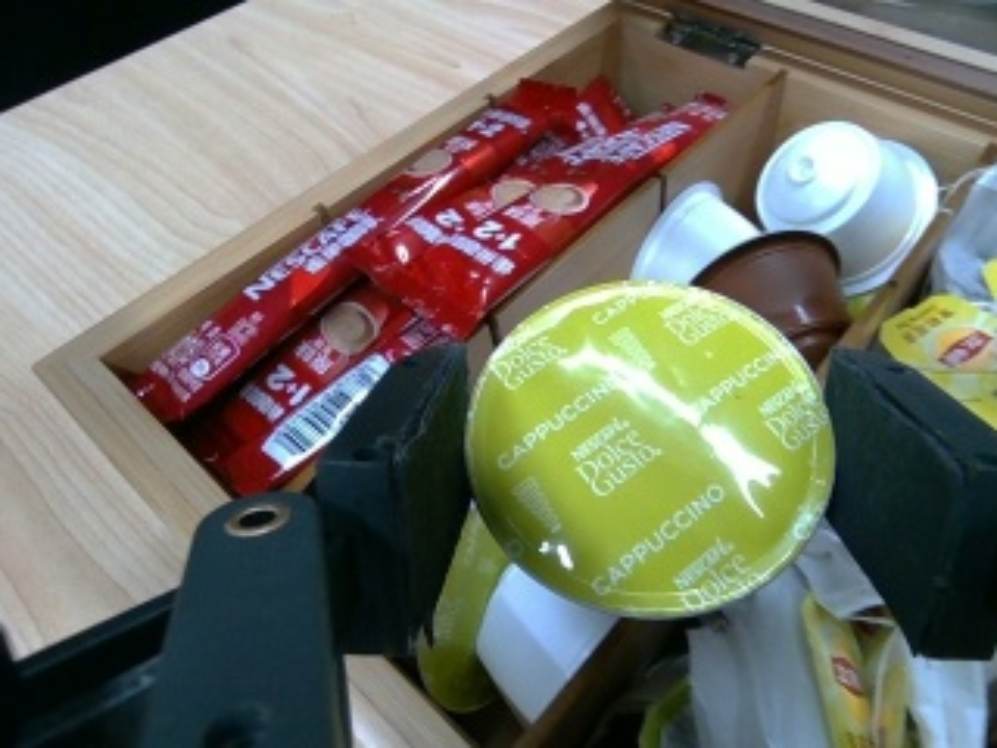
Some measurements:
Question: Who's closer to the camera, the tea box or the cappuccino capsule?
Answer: The cappuccino capsule is nearer.

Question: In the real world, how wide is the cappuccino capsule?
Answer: About 4.7 centimetres, judging by the image.

